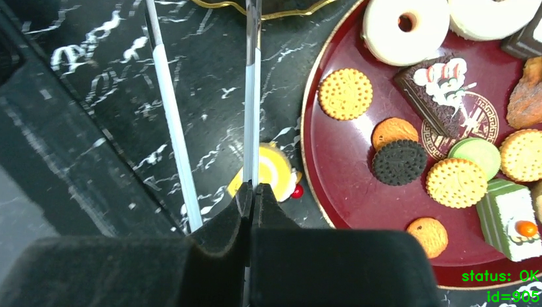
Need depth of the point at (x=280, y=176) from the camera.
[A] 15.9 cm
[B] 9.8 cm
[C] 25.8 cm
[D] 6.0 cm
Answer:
C
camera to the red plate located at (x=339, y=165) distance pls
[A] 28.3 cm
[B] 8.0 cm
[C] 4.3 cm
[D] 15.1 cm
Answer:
A
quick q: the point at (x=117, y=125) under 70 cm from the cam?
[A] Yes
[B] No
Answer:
A
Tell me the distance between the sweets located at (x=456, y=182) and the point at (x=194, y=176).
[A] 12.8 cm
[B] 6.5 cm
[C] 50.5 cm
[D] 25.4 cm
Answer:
D
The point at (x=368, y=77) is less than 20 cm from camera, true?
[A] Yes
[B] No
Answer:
B
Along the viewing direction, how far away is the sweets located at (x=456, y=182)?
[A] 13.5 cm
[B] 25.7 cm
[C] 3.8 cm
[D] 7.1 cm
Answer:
B
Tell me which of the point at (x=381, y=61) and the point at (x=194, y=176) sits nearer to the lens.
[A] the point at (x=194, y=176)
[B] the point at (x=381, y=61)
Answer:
B
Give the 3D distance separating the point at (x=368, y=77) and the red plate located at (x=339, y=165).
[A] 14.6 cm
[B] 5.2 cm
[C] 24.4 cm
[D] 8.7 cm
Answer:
D
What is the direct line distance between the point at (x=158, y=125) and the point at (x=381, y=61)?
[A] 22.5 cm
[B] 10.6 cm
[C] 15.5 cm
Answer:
A
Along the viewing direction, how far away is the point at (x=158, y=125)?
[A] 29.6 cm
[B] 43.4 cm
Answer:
A
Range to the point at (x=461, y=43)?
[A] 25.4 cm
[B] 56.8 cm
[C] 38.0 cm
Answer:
A
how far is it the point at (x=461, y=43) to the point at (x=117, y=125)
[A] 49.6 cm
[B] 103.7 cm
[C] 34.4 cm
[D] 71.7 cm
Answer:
C
